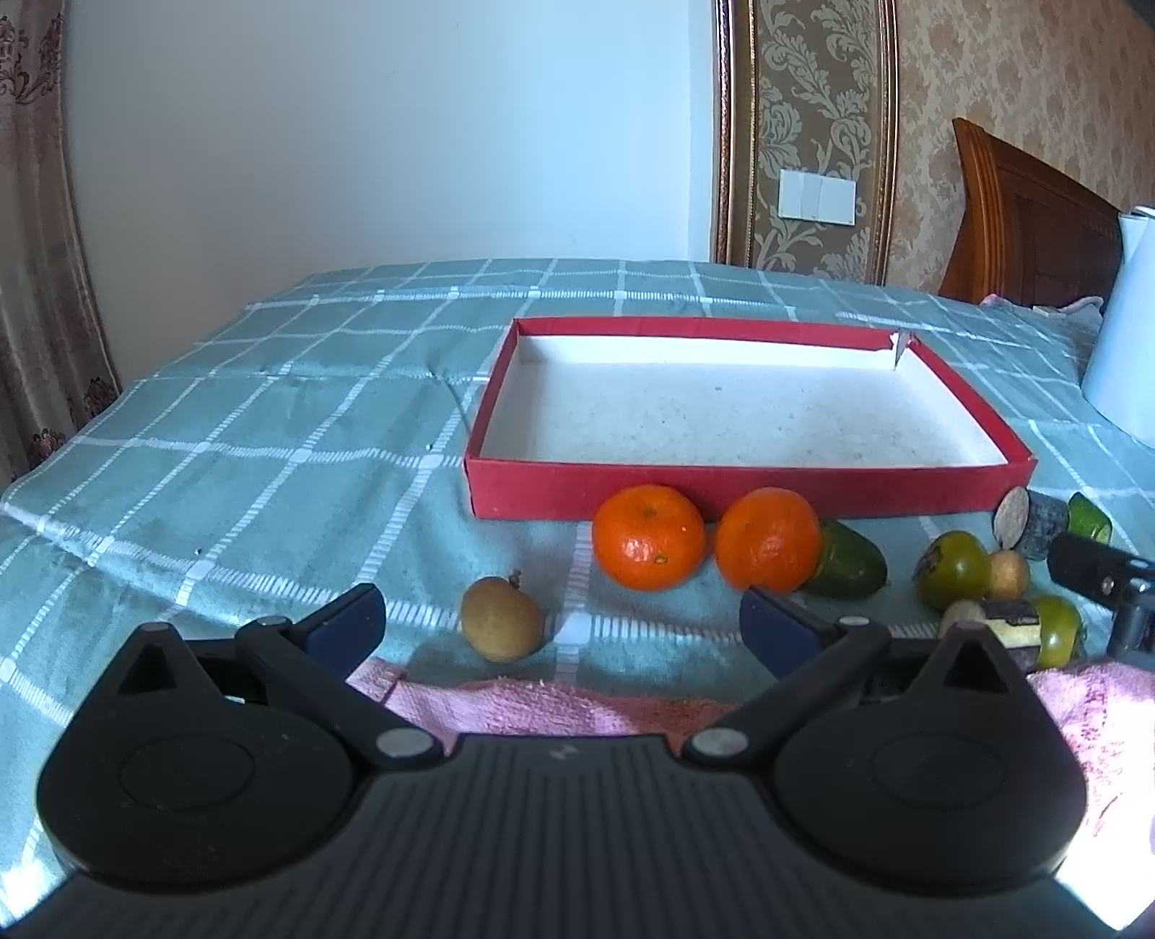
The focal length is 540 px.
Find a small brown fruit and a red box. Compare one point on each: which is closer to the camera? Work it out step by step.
Small brown fruit: pixel (503, 624), depth ≈ 17.0 cm
Red box: pixel (647, 389), depth ≈ 34.8 cm
Depths: 17.0 < 34.8
Closer: small brown fruit
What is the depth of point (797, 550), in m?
0.182
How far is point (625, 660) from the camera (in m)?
0.178
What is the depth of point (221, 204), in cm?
74.6
